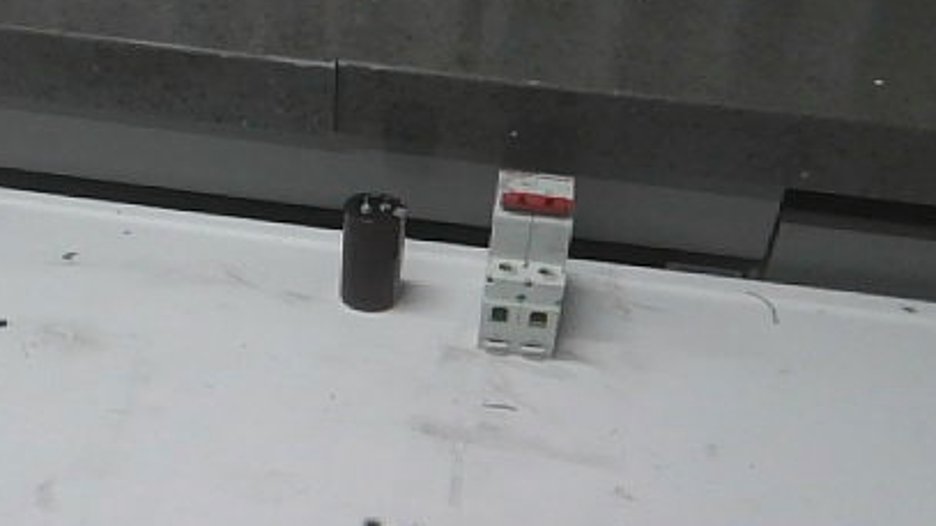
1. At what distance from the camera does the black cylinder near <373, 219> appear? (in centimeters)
Somewhere near 52.1 centimeters.
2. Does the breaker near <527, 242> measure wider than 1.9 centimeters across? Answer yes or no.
Yes.
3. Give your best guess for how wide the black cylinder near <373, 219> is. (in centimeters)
Maybe 2.7 centimeters.
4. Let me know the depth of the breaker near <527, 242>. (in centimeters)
It's roughly 50.3 centimeters from the lens.
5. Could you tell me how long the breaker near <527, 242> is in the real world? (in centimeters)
8.1 centimeters, roughly.
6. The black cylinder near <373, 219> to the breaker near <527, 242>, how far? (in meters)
roughly 0.071 meters
